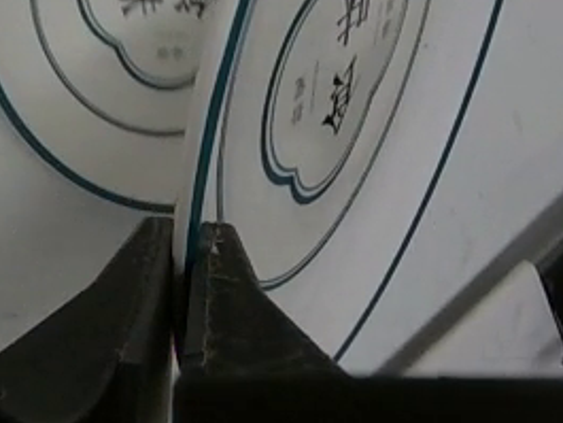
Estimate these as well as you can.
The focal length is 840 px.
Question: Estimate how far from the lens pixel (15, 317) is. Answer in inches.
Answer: Approximately 12.7 inches.

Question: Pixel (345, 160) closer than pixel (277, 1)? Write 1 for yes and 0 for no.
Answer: 0

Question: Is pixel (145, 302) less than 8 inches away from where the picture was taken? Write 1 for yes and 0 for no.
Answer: 1

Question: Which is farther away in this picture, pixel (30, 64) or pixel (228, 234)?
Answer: Pixel (30, 64) is the more distant one.

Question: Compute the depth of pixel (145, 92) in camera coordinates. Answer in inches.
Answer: Estimated at 13.0 inches.

